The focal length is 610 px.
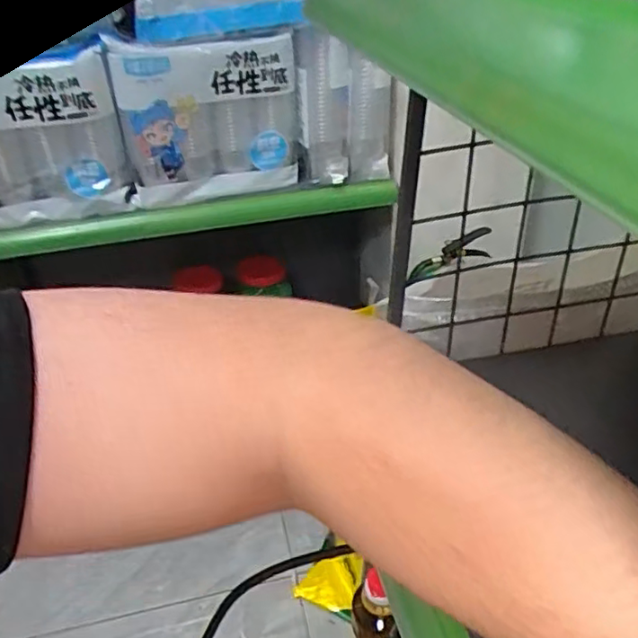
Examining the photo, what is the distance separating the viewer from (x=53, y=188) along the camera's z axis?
0.876 m

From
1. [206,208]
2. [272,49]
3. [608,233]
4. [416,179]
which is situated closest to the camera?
[416,179]

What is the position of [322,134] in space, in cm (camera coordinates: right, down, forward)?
(0.5, -27.6, 91.1)

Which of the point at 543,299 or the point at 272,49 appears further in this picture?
the point at 272,49

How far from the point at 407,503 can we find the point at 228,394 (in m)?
0.067

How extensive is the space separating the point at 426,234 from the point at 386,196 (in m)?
0.549

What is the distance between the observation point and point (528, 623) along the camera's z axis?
176mm

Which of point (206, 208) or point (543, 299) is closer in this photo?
point (543, 299)

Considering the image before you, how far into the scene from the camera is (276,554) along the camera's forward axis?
1.056 m

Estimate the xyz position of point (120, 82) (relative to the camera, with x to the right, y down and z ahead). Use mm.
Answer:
(-268, -321, 825)

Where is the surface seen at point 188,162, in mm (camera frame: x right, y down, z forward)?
(-191, -229, 891)

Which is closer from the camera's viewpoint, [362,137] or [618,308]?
[618,308]

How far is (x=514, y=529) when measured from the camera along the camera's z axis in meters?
0.175

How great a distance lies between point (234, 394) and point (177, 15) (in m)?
0.747

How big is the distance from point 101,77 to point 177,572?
31.24 inches

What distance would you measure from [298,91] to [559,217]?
1.729ft

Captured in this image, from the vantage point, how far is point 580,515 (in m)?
0.175

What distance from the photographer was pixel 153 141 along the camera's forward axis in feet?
2.820

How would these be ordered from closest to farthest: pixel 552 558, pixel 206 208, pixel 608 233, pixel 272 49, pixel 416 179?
pixel 552 558 < pixel 416 179 < pixel 608 233 < pixel 272 49 < pixel 206 208

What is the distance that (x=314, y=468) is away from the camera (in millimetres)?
199

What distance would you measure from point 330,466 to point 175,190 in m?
0.782

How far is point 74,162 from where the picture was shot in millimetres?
850

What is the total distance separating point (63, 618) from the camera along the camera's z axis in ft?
3.143
